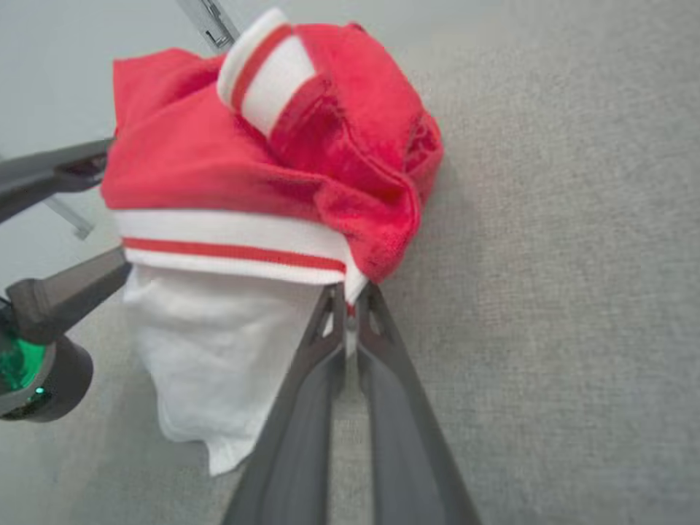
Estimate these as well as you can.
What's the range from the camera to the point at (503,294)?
That's 12.6 cm.
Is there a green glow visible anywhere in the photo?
Yes, there is a green glow at the left edge of the photo.
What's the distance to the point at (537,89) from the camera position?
Close to 17.5 cm.
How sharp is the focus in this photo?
Slightly soft and blurry
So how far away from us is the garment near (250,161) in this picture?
Its depth is about 9.2 cm.
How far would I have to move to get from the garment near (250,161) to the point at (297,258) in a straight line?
I'd say 2.8 cm.
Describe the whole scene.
A crumpled red and white cloth item with striped bands is held above a grey textured surface. Dark gripper jaws reach up from the bottom and pinch its edge, while another dark gripper comes in from the left. The left gripper has a round dark part with a green glow.
